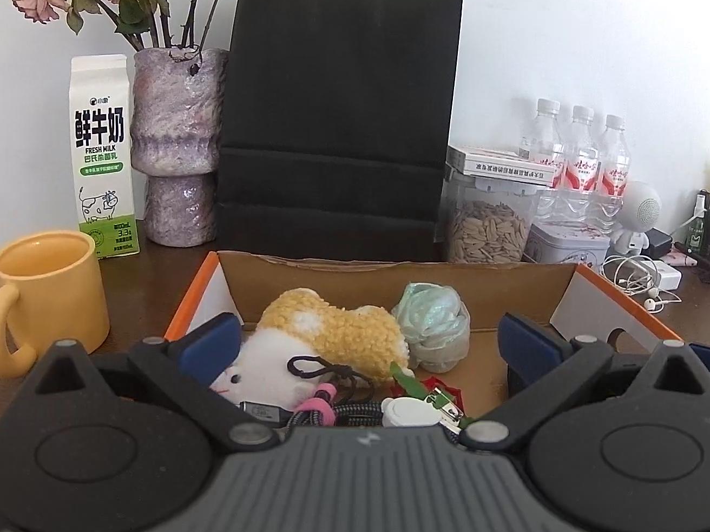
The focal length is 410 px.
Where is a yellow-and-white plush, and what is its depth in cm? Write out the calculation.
Location: (365, 339)
Edges: (274, 300), (408, 357)
Size in pixels = √((408 − 274)² + (357 − 300)²) = 146 px
Actual size ≈ 9.7 cm
Distance from the camera = focal length × actual size / size in pixels = 410 × 9.7 / 146 = 27.2 cm
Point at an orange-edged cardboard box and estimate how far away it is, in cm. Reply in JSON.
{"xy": [569, 298], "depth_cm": 34.8}
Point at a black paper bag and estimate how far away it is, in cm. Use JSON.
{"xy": [340, 83], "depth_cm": 42.0}
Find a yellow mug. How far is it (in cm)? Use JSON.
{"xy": [48, 298], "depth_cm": 21.1}
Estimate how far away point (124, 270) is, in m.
0.386
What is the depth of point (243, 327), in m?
0.313
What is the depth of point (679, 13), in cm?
49.7
